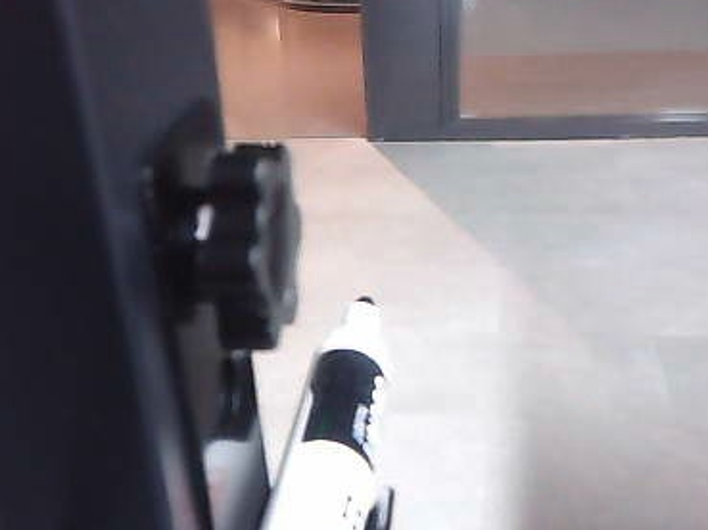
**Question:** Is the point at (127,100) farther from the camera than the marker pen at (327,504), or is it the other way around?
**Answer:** marker pen at (327,504)

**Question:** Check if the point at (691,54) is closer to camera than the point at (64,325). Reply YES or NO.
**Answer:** NO

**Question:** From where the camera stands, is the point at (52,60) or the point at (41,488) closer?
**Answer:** point at (52,60)

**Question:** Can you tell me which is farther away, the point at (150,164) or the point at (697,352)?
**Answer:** point at (697,352)

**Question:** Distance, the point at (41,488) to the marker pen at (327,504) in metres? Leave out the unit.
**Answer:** 0.040

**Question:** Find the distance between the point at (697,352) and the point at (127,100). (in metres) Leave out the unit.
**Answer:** 1.716

